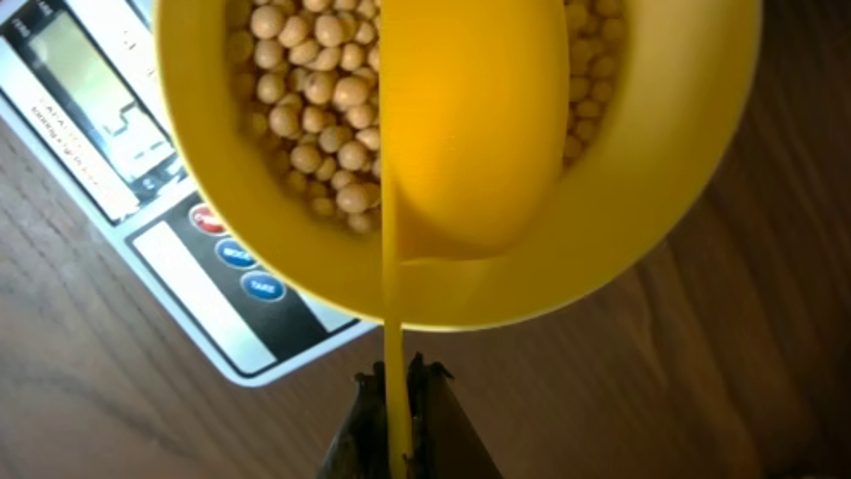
What side-to-side motion aligns the claw with the yellow plastic measuring spoon at (472, 28) (meters)?
0.016 meters to the right.
Current distance from fingertips to the scale at (59, 57) (meters)?
Roughly 0.151 meters.
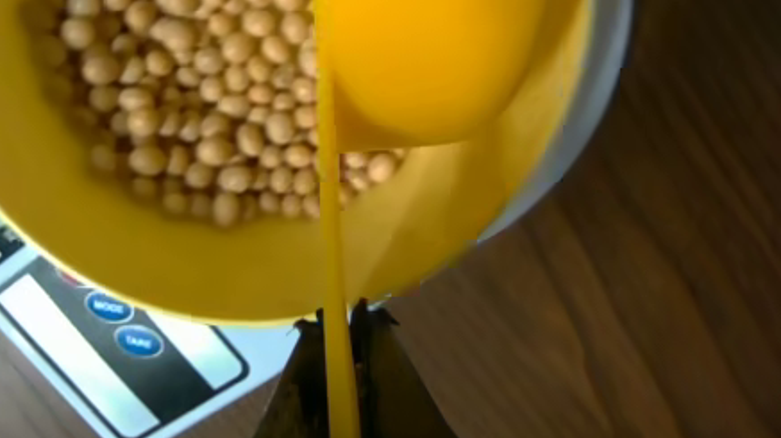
What side-to-side motion aligns the claw with the yellow bowl at (204, 274) (meters)?
0.031 meters to the left.
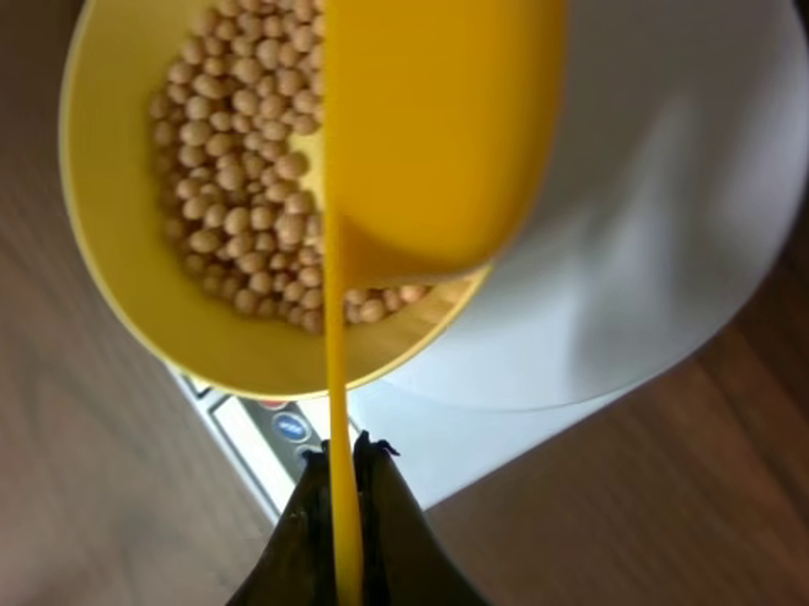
What side-to-side motion aligns the claw with the scale at (636, 263) (meters)?
0.074 meters to the right.
